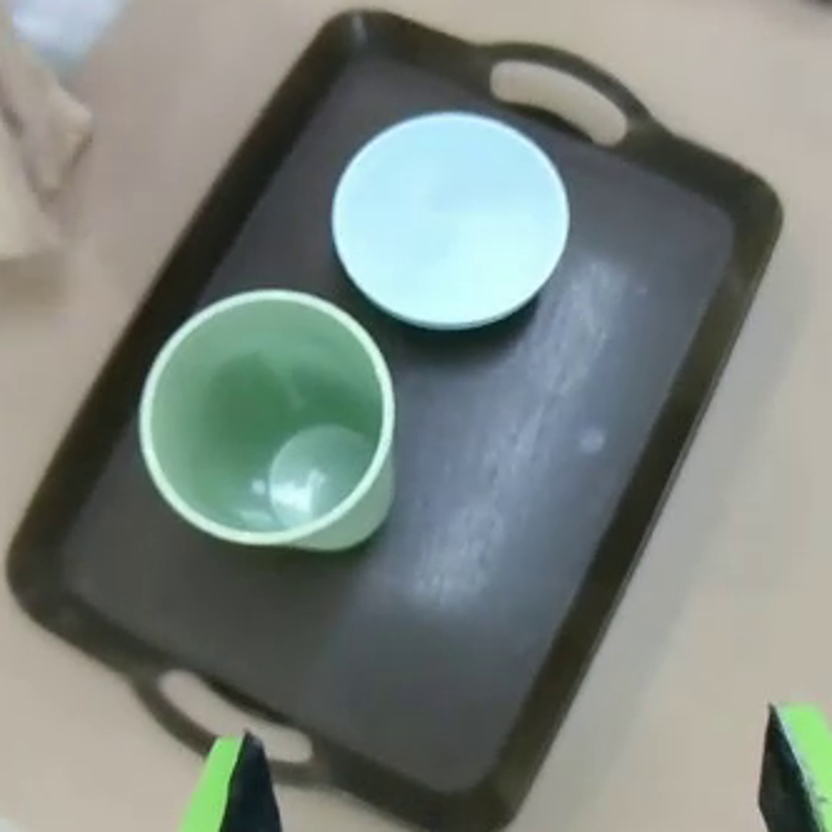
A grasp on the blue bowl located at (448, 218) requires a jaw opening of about 11.4 centimeters.
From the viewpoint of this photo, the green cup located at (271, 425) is 42.4 centimeters away.
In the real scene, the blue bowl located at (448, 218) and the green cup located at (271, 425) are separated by 13.2 centimeters, point to point.
